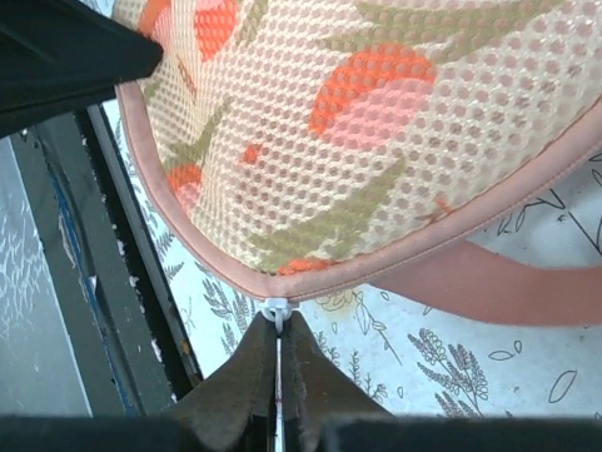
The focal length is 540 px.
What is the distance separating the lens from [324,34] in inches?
4.76

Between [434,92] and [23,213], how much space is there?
0.466m

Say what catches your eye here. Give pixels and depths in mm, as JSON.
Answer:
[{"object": "pouch", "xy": [398, 88], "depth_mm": 109}]

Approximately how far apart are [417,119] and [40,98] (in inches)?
5.61

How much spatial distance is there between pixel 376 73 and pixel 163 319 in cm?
24.7

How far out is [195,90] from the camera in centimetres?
15.4

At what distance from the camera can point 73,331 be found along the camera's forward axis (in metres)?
0.410

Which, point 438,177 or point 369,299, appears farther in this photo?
point 369,299

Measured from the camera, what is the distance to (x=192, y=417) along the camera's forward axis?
0.074 m

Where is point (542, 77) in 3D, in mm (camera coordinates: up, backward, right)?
(26, -96, 42)

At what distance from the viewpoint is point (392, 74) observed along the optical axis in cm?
11.0

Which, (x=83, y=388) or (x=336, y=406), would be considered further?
(x=83, y=388)

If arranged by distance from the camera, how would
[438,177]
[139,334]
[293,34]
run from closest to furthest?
[438,177] < [293,34] < [139,334]

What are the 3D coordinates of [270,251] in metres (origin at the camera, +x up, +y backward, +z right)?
(-0.006, -0.126, -0.007)

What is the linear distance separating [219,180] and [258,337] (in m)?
0.043

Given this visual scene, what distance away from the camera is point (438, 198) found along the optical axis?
0.345 ft

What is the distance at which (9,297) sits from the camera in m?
0.529

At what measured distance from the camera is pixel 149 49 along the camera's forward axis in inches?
7.49
